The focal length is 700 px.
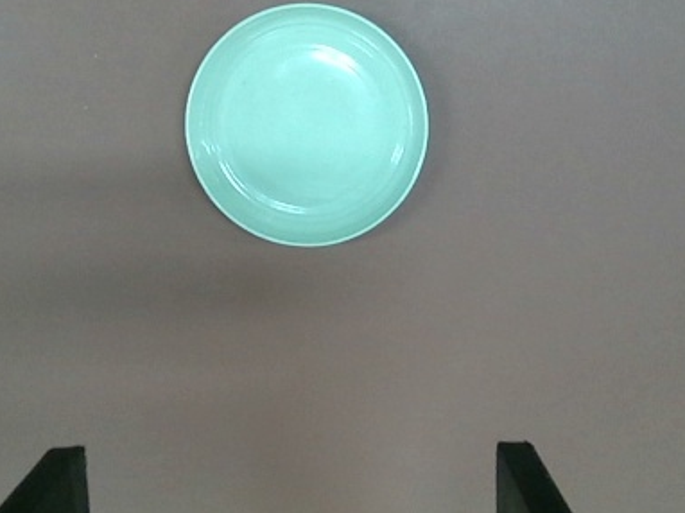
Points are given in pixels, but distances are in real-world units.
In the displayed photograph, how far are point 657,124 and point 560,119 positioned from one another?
0.268 ft

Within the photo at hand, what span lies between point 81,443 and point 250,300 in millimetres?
219

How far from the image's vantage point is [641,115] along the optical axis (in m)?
0.575

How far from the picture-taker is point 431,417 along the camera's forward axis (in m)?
0.653

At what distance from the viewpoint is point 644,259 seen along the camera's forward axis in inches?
23.96

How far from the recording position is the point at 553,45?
1.840ft

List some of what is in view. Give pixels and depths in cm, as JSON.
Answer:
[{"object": "mint plate", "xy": [305, 124], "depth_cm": 57.9}]

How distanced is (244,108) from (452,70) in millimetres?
177

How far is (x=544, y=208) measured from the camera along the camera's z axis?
0.599 metres

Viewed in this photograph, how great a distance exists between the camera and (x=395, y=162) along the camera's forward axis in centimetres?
58.0

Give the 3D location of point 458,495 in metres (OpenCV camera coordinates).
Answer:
(0.109, 0.226, 0.675)

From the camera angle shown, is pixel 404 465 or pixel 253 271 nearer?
pixel 253 271

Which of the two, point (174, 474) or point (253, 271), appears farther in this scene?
point (174, 474)

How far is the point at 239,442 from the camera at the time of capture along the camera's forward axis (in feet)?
2.178

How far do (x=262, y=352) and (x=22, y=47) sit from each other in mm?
336

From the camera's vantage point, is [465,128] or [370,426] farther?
[370,426]

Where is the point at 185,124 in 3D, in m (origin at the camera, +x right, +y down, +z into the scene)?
(-0.128, -0.108, 0.558)

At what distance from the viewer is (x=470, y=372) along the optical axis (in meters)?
0.640
